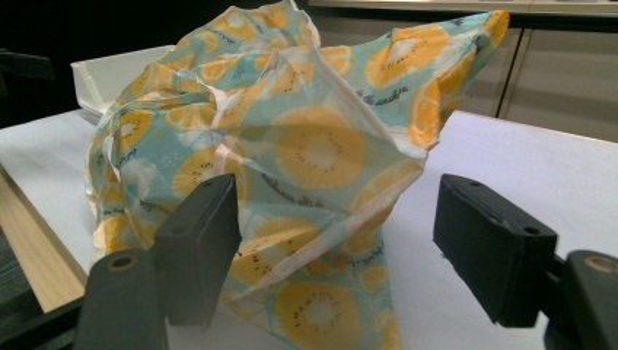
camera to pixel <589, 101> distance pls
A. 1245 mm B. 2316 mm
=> A
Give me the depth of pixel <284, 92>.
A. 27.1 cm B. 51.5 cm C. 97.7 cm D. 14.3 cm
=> D
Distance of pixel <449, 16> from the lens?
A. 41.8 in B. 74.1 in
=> A
